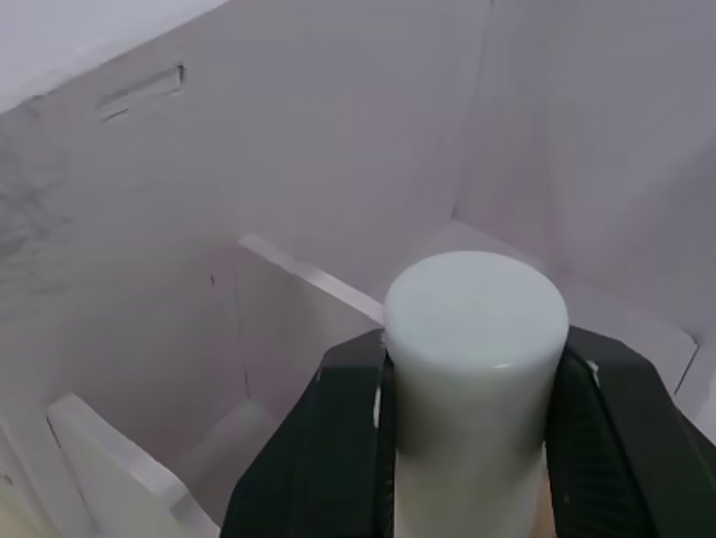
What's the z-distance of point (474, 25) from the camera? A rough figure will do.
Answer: 8 inches
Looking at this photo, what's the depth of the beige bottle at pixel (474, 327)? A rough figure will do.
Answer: 3 inches
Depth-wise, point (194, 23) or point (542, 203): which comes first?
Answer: Point (194, 23)
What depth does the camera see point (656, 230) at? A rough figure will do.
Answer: 8 inches
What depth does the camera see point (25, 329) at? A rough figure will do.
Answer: 5 inches
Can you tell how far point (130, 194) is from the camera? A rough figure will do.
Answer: 5 inches
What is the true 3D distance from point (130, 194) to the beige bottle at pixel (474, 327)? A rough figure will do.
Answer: 3 inches
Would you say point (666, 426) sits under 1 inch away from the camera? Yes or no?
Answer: No
